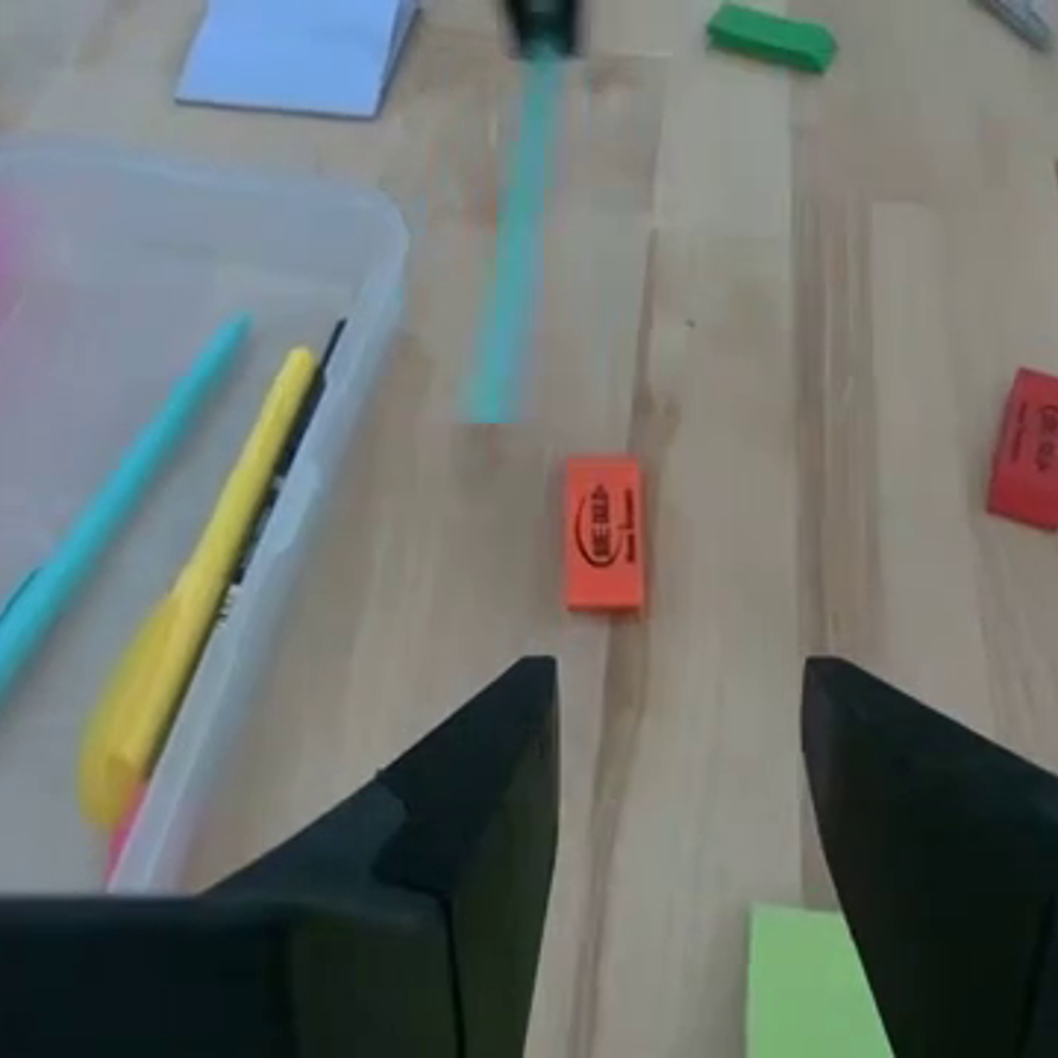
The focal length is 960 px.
The breadth of the orange eraser at [598, 536] is about 19 millimeters.
The range from the camera to the orange eraser at [598, 536] is 243 millimeters.
Between the orange eraser at [598, 536] and the red eraser at [1033, 451], the distance is 122 millimeters.
